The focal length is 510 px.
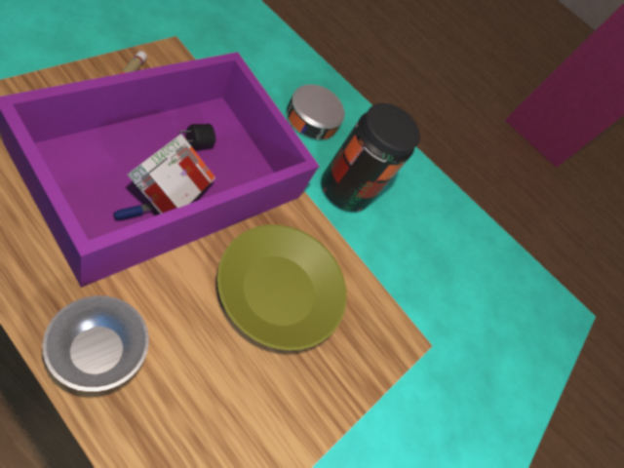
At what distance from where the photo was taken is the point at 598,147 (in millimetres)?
2378

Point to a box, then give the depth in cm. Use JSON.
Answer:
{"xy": [173, 175], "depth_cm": 57.7}

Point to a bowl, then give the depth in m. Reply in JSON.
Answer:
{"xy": [96, 343], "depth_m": 0.511}

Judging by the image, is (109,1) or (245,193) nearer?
(245,193)

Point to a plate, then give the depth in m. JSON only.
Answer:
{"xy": [282, 287], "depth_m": 0.621}

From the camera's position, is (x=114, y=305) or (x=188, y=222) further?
(x=188, y=222)

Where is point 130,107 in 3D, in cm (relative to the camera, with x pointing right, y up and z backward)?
(-22.7, 15.8, -63.8)

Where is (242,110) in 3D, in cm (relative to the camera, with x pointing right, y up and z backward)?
(-9.7, 17.2, -70.9)

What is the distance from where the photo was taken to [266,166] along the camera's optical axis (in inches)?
27.75

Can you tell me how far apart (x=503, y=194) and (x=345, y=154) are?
4.821ft

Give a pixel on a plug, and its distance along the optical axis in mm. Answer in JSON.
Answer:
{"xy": [132, 212], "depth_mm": 583}

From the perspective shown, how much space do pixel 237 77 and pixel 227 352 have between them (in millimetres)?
365

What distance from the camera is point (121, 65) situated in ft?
2.296

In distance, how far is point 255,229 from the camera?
2.048ft

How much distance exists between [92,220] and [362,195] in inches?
13.23

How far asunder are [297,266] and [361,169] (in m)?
0.147

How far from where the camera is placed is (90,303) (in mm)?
508

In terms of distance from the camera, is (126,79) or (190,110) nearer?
(126,79)

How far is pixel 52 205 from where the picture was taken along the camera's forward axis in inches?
19.42

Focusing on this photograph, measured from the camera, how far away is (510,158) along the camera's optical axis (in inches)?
81.98

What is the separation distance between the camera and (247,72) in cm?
67.6
